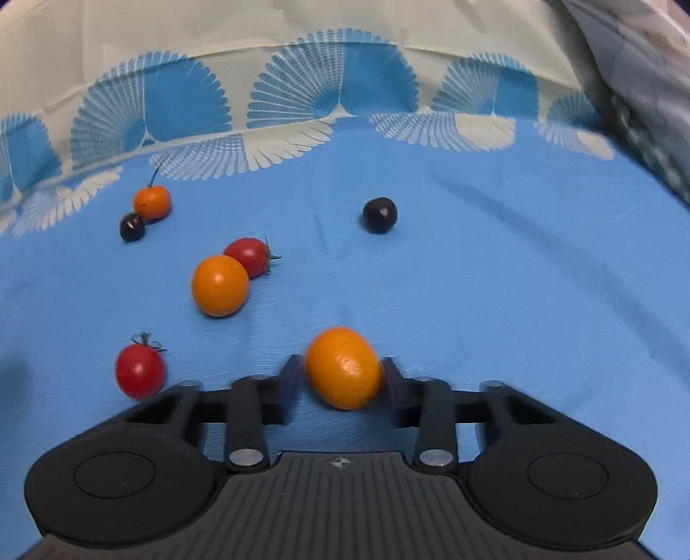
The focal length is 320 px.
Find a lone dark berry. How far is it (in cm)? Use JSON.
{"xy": [380, 215], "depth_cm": 24.1}
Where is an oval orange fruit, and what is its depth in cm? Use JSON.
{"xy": [343, 368], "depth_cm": 12.4}
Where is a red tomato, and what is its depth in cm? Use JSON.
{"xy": [250, 256], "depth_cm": 21.2}
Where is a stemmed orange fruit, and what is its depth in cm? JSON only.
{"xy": [152, 201], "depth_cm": 26.0}
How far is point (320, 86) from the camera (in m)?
0.41
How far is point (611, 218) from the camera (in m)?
0.26
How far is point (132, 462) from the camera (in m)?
0.05
